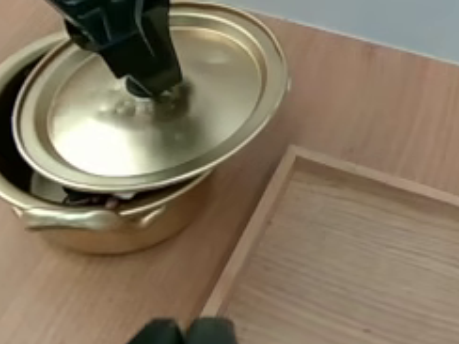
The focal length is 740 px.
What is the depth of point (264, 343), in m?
0.419
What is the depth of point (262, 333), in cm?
42.3
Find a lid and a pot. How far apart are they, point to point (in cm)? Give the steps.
Lid: pixel (100, 138), depth ≈ 42.9 cm
Pot: pixel (91, 222), depth ≈ 39.9 cm
Gap in the image plane ≈ 4.7 cm
Depth gap = 42.9 − 39.9 = 3.0 cm
Distance = √(gap in the image plane² + depth gap²) = √(4.7² + 3.0²) = 5.6 cm
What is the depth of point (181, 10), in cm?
49.0
